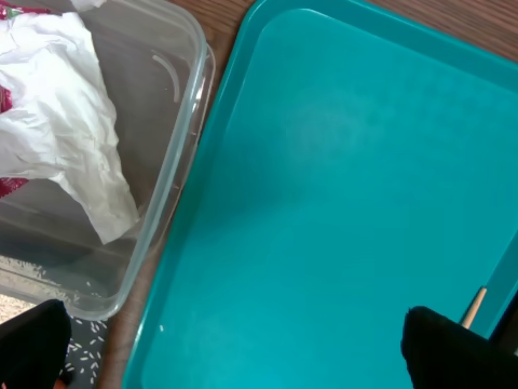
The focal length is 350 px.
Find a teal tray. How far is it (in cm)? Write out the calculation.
Pixel: (355, 195)
Edge pixels: (189, 176), (517, 289)
Size in the image = √((517 - 189)² + (289 - 176)²) = 347 px
Real size ≈ 30.0 cm
Distance = focal length × real size / size in the image = 350 × 30.0 / 347 = 30.3 cm
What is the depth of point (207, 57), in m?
0.273
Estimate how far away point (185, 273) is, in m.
0.316
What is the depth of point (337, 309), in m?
0.325
